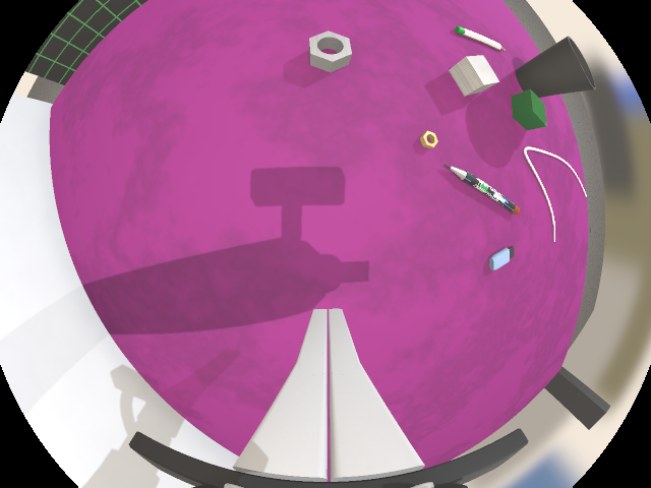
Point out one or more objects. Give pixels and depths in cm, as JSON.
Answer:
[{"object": "block", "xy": [525, 113], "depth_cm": 13.3}, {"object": "pen", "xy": [485, 189], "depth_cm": 15.9}, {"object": "cube", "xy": [473, 74], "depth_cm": 11.9}, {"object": "nut", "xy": [431, 138], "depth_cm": 15.3}, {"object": "plug", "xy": [500, 258], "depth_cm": 17.5}]

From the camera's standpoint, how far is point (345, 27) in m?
0.127

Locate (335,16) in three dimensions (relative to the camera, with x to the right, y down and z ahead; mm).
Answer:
(9, -217, 123)

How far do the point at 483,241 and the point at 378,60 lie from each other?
19.9 centimetres

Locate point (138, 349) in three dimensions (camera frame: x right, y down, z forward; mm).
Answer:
(-230, 130, 172)

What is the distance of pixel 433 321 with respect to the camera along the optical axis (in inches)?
7.49

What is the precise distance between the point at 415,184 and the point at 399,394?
0.240 meters

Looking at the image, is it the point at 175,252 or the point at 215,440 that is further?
the point at 215,440

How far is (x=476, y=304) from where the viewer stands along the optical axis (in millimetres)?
193

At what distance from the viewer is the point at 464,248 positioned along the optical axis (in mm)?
177

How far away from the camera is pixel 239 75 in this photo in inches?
5.19

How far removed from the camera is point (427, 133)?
148 millimetres

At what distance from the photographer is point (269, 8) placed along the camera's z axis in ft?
0.377

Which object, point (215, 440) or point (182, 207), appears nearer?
point (182, 207)

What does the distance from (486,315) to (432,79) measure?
0.263 meters

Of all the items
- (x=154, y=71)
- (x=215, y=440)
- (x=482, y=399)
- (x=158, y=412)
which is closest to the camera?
(x=154, y=71)

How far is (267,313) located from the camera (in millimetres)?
173

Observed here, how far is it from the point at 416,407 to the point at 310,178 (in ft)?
1.033
